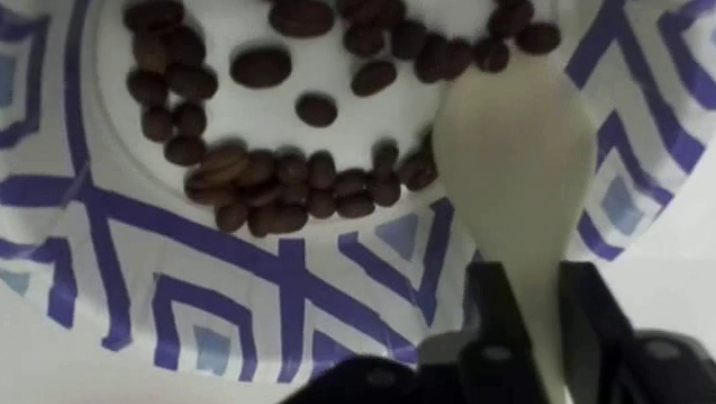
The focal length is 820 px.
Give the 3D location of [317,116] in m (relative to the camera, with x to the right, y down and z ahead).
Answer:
(-0.009, -0.020, 0.192)

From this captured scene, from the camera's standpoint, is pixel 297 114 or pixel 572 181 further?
pixel 297 114

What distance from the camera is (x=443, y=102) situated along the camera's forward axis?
0.190 m

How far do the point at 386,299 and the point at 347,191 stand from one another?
2.8 cm

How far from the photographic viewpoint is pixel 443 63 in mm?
184

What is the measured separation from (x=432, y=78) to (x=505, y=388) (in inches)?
3.52

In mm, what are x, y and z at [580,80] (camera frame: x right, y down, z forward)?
(52, -28, 191)

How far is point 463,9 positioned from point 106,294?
0.100 metres

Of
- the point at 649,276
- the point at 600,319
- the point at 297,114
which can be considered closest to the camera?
the point at 600,319

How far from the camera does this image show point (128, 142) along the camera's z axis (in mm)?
189

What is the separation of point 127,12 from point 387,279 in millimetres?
88

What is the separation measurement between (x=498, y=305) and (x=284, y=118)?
2.91 inches

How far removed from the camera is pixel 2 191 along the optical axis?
6.09 inches

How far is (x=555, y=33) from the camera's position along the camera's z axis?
0.185 metres

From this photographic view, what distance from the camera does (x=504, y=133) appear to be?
7.12 inches

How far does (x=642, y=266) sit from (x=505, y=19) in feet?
0.428

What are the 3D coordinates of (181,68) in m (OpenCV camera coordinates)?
(-0.037, -0.028, 0.177)

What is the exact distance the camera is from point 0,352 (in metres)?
0.239

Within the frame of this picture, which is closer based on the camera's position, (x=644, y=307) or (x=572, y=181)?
(x=572, y=181)

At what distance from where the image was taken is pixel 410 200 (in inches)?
8.32

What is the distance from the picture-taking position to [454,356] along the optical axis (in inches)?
5.42

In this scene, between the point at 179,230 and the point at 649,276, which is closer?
the point at 179,230

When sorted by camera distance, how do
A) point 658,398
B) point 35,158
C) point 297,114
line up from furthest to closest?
point 297,114, point 35,158, point 658,398
